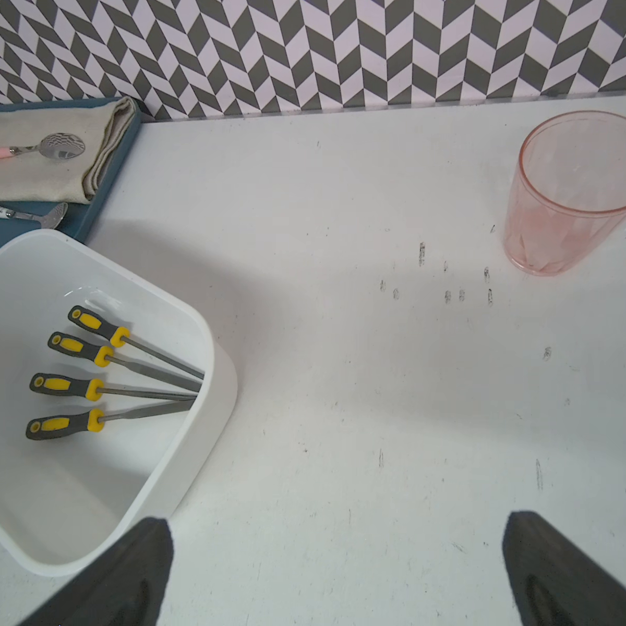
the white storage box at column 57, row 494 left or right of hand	Left.
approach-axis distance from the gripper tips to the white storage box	123 millimeters.
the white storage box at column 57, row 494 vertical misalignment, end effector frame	Down 145 millimeters.
